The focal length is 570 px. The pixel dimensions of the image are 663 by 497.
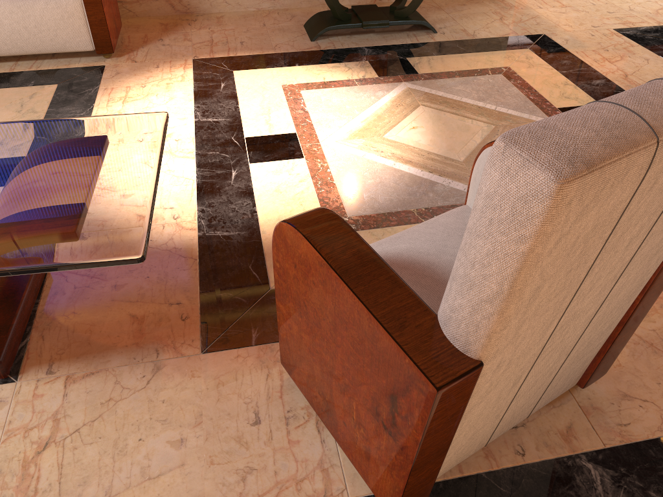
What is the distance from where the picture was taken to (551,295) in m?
0.91

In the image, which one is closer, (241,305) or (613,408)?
(613,408)

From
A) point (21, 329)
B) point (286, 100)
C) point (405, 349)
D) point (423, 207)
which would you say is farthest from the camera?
point (286, 100)

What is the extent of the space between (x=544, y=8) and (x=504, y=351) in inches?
157

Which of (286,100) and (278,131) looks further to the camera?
(286,100)

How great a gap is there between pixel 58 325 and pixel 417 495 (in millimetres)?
1179

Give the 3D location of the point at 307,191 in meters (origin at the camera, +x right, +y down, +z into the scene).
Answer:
(-0.10, -0.14, 2.33)

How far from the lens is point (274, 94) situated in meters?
3.05

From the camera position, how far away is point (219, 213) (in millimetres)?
2213

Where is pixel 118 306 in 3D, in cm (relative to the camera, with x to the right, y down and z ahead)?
(-68, 26, 182)

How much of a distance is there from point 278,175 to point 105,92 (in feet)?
4.19

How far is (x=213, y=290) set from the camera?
188cm

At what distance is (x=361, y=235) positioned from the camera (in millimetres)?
2108

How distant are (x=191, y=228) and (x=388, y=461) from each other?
1261 millimetres

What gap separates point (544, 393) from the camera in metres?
1.36

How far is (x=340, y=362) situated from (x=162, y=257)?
1.03m

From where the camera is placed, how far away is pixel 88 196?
4.73 feet

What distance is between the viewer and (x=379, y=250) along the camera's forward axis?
146 cm

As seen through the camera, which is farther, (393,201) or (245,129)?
(245,129)

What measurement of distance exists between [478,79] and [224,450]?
2.52 metres

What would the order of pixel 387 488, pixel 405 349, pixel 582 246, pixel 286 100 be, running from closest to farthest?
pixel 582 246, pixel 405 349, pixel 387 488, pixel 286 100

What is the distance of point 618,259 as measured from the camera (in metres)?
0.98

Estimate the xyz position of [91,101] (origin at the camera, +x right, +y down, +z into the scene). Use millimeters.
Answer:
(-1247, -643, 2982)
